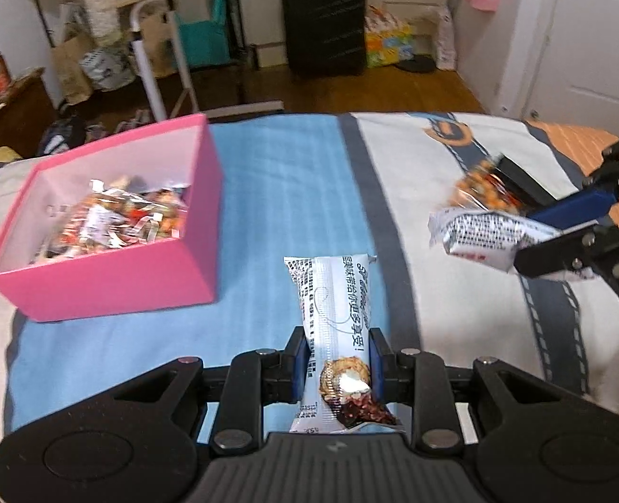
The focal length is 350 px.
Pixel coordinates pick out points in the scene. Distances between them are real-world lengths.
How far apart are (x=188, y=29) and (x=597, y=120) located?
5.929 feet

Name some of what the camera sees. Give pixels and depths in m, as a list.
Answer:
- white snack bar [335, 307]: 0.149 m
- black flat packet [518, 181]: 0.398 m
- open pink box [178, 264]: 0.314 m

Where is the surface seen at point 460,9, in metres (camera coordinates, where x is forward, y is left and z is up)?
(1.301, -0.701, 1.174)

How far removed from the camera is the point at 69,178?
1.438ft

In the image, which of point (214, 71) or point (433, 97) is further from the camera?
point (214, 71)

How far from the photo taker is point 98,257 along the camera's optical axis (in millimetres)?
289

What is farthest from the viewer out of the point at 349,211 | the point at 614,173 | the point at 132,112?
the point at 132,112

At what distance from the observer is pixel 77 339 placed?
35.5cm

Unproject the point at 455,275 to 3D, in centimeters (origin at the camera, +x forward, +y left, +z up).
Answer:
(36.9, -16.1, -2.6)

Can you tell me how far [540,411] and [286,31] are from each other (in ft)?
5.283

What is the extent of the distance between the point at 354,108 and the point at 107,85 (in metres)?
1.139

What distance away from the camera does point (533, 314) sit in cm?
32.1

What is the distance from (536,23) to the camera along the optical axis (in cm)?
90.1

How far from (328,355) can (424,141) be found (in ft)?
1.545

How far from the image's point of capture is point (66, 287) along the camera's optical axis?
0.318 m

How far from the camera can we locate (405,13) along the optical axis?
1449mm

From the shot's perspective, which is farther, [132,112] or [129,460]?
[132,112]

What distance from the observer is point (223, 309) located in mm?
370
